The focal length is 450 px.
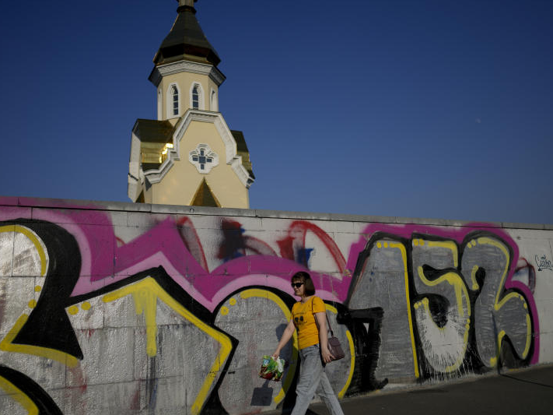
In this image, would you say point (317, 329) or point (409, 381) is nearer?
point (317, 329)

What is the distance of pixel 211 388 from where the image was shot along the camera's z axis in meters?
5.55

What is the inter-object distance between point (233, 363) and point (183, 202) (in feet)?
56.8

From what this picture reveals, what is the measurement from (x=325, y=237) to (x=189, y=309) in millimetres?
2287

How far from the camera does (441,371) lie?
708 centimetres

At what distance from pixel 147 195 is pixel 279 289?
1820cm

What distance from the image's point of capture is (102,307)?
5206 mm

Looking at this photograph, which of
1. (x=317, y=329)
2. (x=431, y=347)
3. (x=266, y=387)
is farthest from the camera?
(x=431, y=347)

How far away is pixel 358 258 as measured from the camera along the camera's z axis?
6.88 metres

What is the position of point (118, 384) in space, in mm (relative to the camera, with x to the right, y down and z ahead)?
(-1797, 2013, 5116)

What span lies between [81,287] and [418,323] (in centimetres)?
496

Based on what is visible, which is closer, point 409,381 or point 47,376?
point 47,376

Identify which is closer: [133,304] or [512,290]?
[133,304]

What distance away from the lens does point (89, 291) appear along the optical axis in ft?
17.0

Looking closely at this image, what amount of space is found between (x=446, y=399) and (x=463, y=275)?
7.92 ft

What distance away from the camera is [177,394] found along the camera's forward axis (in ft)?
17.6

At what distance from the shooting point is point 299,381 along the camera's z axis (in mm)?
4639

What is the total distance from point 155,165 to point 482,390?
19.0 metres

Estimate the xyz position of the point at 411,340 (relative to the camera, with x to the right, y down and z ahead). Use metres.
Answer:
(2.10, 2.08, 6.91)

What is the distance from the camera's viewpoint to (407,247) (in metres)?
7.29

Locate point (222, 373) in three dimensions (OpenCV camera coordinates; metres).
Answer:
(-0.69, 2.09, 5.64)

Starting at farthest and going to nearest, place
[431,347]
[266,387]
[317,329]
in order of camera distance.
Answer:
1. [431,347]
2. [266,387]
3. [317,329]

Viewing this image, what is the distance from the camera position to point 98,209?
544 centimetres
